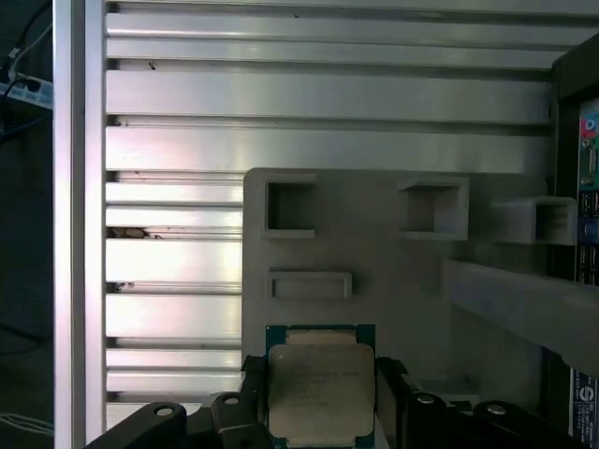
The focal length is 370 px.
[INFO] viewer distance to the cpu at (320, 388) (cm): 14
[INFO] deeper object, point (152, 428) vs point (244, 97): point (244, 97)
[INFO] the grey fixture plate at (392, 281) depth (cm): 26
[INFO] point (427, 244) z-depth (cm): 26
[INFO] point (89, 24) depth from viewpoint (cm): 26
